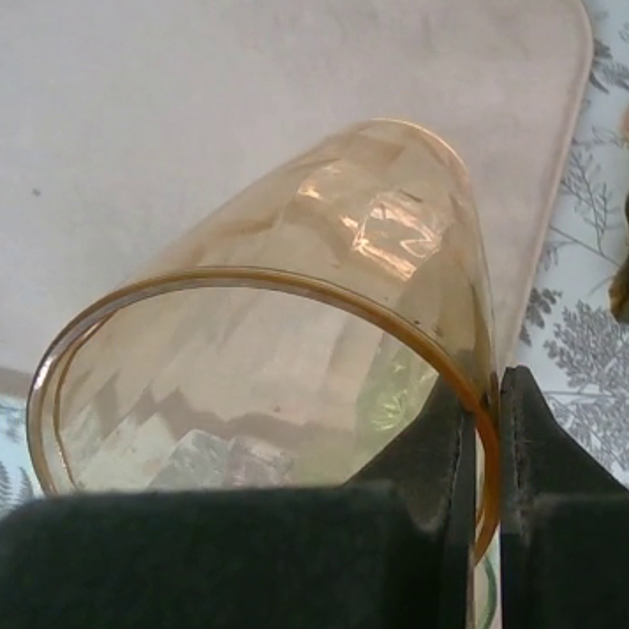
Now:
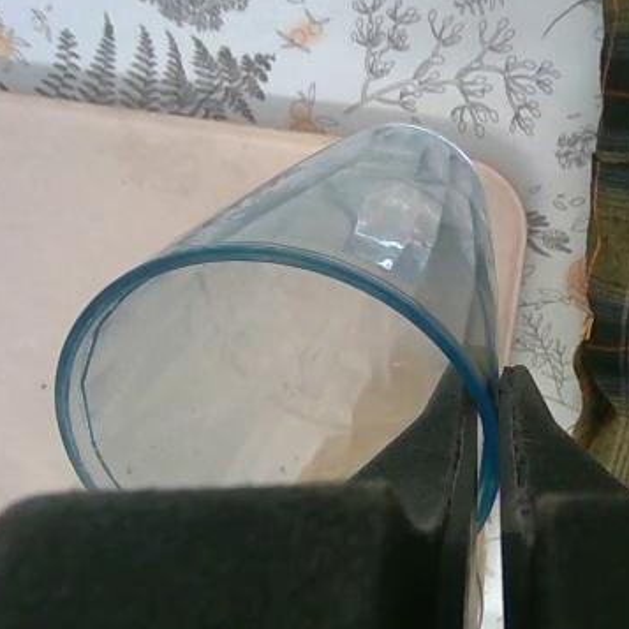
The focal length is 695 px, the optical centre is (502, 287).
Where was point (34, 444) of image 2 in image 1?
[20, 258]
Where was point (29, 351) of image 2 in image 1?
[21, 150]
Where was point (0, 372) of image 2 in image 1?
out of view
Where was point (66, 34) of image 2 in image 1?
out of view
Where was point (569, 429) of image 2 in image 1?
[605, 282]
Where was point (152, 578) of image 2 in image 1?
on the gripper
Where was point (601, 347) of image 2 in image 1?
out of view
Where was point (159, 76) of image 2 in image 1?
out of view
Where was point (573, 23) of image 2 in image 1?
out of view
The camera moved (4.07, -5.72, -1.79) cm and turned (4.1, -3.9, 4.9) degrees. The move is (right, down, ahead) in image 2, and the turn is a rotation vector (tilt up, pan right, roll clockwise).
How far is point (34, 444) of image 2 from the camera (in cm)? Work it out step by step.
Match in image 1: (20, 258)
Lens distortion: small
Without the rotation = (20, 258) rotated by (-4.1, 3.9, -4.9) degrees = (88, 346)
Shift in y = 346 - 444 = -98 px
Pixels from centre = 346 - 287 = 59 px
Depth = (focal length * move down - pixels from centre * move ahead) / shift = (695 * (-5.72) - 59 * (-1.79)) / (-98) = (-3975.4 - (-105.61)) / (-98) = -3869.79 / (-98) = 39.5 cm
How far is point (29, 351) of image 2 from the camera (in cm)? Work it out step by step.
Match in image 1: (21, 150)
Lens distortion: small
Without the rotation = (21, 150) rotated by (-4.1, 3.9, -4.9) degrees = (85, 243)
Shift in y = 243 - 351 = -108 px
Pixels from centre = 243 - 287 = -44 px
Depth = (focal length * move down - pixels from centre * move ahead) / shift = (695 * (-5.72) - (-44) * (-1.79)) / (-108) = (-3975.4 - 78.76) / (-108) = -4054.16 / (-108) = 37.5 cm
